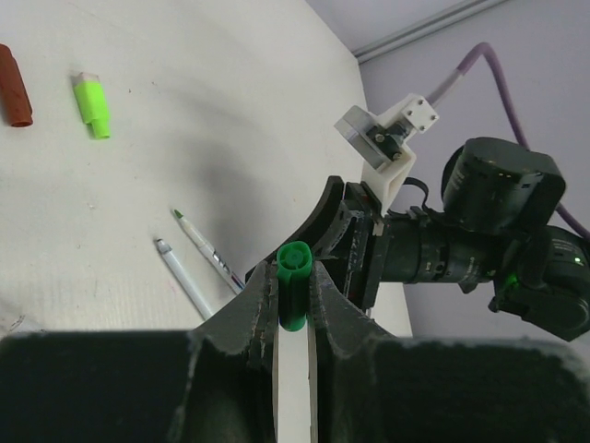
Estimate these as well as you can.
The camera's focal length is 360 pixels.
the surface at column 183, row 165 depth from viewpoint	11.7 in.
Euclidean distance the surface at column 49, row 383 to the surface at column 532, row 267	12.1 in.
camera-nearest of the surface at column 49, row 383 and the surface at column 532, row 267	The surface at column 49, row 383.
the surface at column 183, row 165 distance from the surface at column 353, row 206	5.7 in.
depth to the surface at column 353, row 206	10.0 in.
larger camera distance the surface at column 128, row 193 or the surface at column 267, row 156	The surface at column 267, row 156.
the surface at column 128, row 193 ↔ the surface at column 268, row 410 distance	8.2 in.
